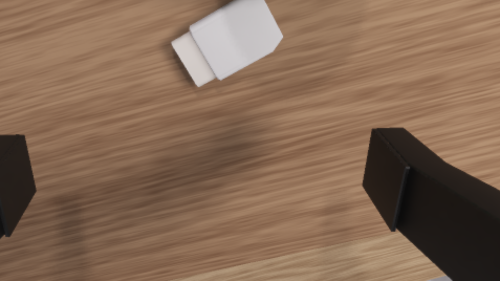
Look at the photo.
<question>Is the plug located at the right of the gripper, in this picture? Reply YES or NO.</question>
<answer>YES</answer>
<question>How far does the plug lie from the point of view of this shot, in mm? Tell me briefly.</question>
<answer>It's 153 millimetres away.</answer>
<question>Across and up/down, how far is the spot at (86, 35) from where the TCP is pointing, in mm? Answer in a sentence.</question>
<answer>The move is 44 millimetres to the left and 29 millimetres up.</answer>
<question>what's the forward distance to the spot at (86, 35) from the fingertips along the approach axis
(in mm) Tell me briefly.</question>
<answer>About 46 millimetres, forward only.</answer>
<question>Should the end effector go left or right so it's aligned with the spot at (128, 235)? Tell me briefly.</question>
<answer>Hmm, left.</answer>
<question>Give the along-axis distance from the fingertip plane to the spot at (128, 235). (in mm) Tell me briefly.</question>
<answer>38 millimetres.</answer>
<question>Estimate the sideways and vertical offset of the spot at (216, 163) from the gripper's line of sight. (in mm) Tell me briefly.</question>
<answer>Jog 9 millimetres to the right and 27 millimetres down.</answer>
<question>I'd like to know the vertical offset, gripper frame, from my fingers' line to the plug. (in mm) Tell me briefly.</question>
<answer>Move 30 millimetres up.</answer>
